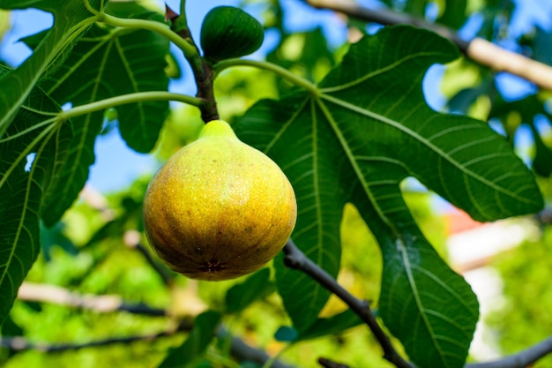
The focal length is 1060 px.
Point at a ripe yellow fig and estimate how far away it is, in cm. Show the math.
Location: (218, 206)
Edge pixels: (160, 256), (274, 162)
Apparent span = √((274 - 160)² + (256 - 162)²) = 148 px
Physical span ≈ 4.4 cm
Distance = focal length · physical span / apparent span = 1060 · 4.4 / 148 = 31.5 cm
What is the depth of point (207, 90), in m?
0.37
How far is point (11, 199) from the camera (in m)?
0.37
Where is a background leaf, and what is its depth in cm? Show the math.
Location: (105, 80)
Edge pixels: (50, 225), (142, 8)
Apparent span = √((142 - 50)² + (225 - 8)²) = 236 px
Physical span ≈ 10.0 cm
Distance = focal length · physical span / apparent span = 1060 · 10.0 / 236 = 44.9 cm
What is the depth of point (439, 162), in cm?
42.0
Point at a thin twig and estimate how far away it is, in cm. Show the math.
Location: (197, 69)
Edge pixels: (166, 5), (216, 119)
Apparent span = √((216 - 166)² + (119 - 5)²) = 124 px
Physical span ≈ 4.4 cm
Distance = focal length · physical span / apparent span = 1060 · 4.4 / 124 = 37.6 cm
